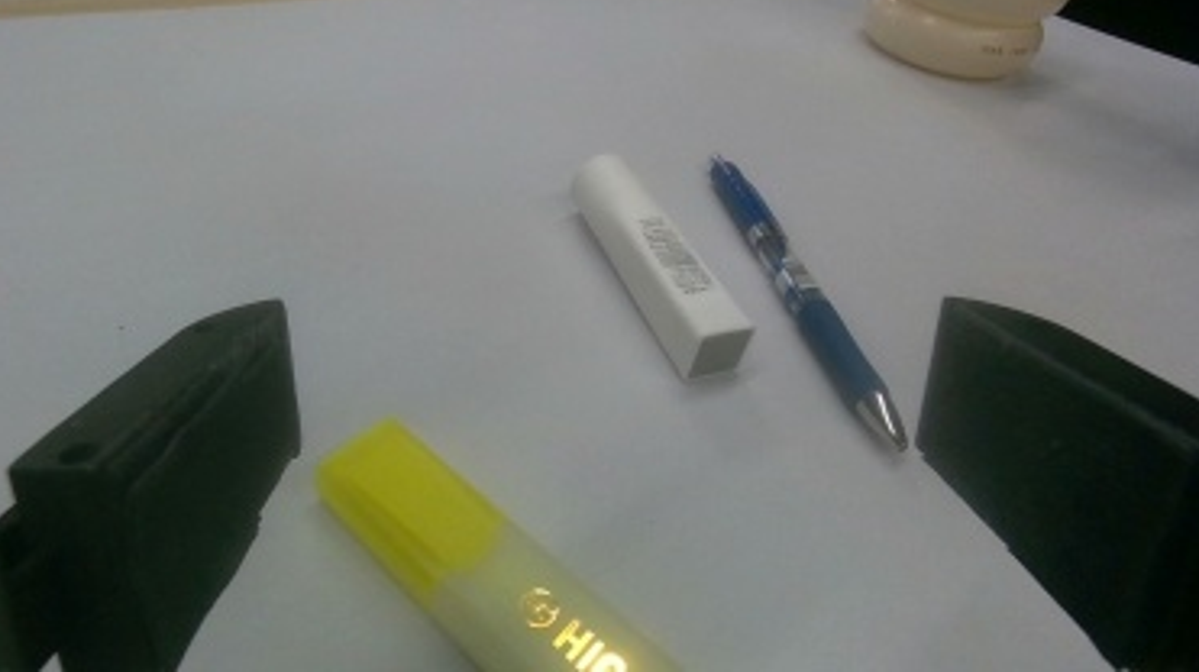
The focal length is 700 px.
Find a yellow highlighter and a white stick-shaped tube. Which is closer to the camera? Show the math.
Yellow highlighter: pixel (502, 589), depth: about 13.5 cm
White stick-shaped tube: pixel (664, 266), depth: about 21.0 cm
Comparison: 13.5 < 21.0
Answer: yellow highlighter
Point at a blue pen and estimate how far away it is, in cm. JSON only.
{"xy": [799, 292], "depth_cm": 22.6}
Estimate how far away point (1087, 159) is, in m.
0.352
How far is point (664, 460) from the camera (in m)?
0.180
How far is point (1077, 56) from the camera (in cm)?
47.6
